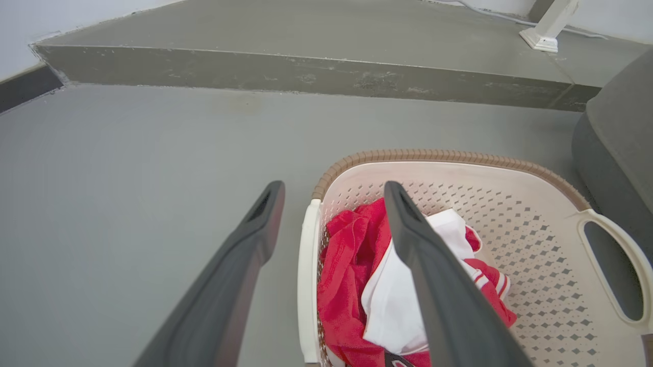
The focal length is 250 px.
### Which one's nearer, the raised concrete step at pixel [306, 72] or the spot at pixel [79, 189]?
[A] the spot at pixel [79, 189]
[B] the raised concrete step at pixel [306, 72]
[A] the spot at pixel [79, 189]

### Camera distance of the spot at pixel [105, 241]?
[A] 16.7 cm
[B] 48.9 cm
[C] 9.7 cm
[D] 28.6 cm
[D] 28.6 cm

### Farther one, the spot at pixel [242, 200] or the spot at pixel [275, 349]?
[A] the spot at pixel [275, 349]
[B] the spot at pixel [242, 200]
[B] the spot at pixel [242, 200]

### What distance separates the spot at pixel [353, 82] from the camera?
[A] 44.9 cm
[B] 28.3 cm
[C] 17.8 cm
[A] 44.9 cm

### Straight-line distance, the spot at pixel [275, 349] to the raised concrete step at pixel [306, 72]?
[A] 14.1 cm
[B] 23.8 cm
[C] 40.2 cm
[C] 40.2 cm

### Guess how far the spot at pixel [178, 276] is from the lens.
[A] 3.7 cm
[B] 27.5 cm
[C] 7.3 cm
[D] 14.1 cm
[B] 27.5 cm

